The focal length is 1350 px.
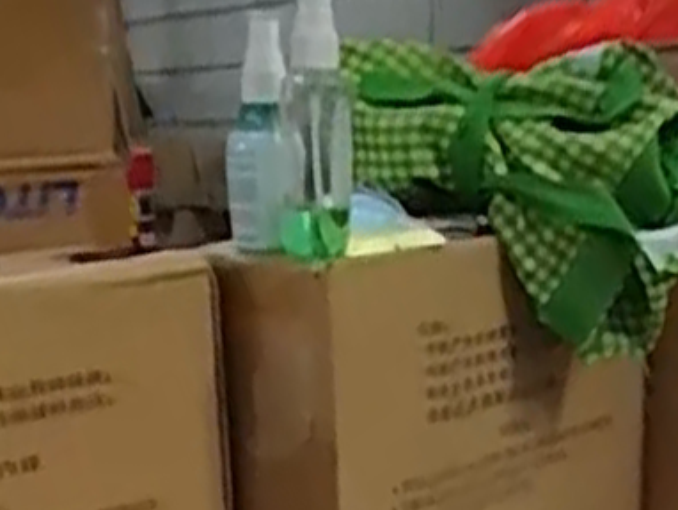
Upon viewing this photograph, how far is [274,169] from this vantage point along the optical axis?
70.2 cm

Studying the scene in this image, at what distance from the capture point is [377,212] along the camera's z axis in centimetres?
74.1

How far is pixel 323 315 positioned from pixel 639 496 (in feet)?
1.035

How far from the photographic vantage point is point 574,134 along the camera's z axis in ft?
2.445

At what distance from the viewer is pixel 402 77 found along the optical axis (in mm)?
818

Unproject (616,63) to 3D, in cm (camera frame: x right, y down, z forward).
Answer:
(15.3, -10.6, 76.3)

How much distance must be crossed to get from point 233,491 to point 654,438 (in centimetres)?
30.1

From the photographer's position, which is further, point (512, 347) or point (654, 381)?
point (654, 381)

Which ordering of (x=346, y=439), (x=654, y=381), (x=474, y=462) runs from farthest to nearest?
(x=654, y=381), (x=474, y=462), (x=346, y=439)

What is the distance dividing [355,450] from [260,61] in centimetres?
21.1

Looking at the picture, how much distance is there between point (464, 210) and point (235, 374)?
175 mm

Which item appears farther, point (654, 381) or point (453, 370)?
point (654, 381)

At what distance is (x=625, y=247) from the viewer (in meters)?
0.732

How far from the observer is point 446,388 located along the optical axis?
72.7cm

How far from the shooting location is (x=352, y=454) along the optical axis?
0.682 m

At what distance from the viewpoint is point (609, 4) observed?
893 mm

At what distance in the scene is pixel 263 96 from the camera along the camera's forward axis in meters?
0.717

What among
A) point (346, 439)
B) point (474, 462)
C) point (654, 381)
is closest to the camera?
point (346, 439)

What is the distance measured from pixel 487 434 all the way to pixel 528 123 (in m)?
0.174

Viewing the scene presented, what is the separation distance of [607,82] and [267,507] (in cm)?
29.8

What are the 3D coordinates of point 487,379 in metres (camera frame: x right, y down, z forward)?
(0.082, 0.069, 0.752)

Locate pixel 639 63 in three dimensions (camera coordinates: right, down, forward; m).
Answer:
(0.166, -0.105, 0.762)

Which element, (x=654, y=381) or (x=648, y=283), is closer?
(x=648, y=283)
